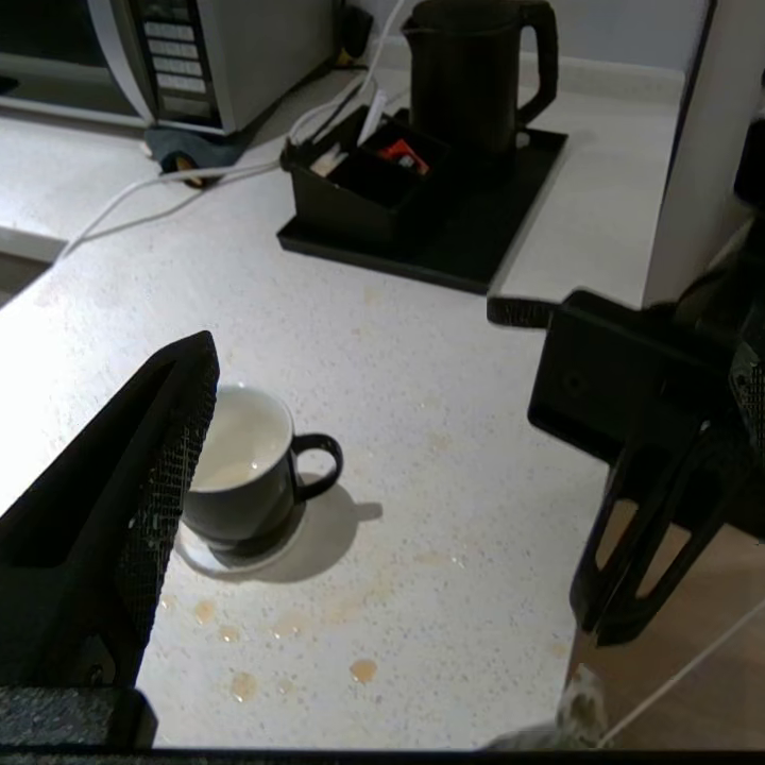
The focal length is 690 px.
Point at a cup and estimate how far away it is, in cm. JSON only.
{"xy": [245, 490], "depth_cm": 42.4}
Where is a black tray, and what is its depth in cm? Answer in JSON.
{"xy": [454, 256], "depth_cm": 72.4}
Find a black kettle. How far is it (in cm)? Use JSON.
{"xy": [463, 33], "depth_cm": 70.9}
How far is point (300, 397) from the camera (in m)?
0.60
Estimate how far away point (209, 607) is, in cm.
46.0
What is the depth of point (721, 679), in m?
1.24
